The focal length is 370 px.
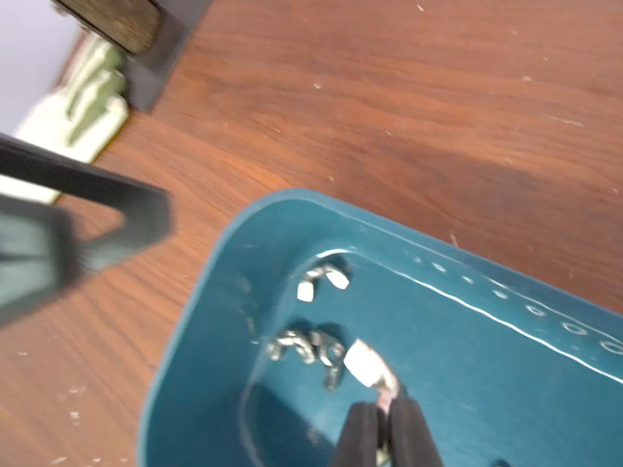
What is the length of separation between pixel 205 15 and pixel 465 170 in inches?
12.84

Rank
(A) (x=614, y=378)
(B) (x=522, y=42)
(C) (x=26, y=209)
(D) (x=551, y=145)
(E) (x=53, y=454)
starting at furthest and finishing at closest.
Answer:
1. (E) (x=53, y=454)
2. (B) (x=522, y=42)
3. (D) (x=551, y=145)
4. (A) (x=614, y=378)
5. (C) (x=26, y=209)

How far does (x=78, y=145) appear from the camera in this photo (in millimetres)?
439

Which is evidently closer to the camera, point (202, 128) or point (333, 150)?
point (333, 150)

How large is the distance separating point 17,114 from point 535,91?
2.034 feet

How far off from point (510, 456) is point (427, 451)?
0.140 metres

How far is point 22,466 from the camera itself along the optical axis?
0.361 meters

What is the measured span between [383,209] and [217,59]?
0.786 feet

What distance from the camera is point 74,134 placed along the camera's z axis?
444 millimetres

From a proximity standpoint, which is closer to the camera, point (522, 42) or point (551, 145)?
point (551, 145)

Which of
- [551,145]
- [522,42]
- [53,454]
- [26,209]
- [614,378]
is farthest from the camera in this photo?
[53,454]

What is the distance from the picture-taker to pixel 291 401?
9.28 inches

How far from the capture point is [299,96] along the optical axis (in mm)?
302

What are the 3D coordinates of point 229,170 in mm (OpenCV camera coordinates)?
(-66, -50, 323)

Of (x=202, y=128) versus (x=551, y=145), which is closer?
(x=551, y=145)

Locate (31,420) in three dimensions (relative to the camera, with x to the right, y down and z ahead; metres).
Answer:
(-0.238, 0.150, 0.371)

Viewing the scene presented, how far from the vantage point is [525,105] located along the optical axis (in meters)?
0.205

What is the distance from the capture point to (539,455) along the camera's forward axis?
162mm

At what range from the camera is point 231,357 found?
244 millimetres

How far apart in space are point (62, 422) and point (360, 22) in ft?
1.292

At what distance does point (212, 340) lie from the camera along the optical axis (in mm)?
229

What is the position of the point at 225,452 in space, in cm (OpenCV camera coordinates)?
(-4.8, 11.9, 23.3)

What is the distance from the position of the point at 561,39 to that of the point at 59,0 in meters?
0.424
